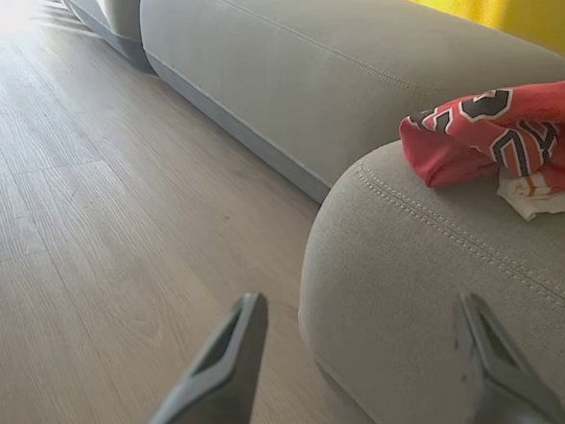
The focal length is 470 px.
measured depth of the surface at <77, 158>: 46 inches.
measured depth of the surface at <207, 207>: 40 inches.
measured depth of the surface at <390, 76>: 29 inches.
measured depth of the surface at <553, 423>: 3 inches.
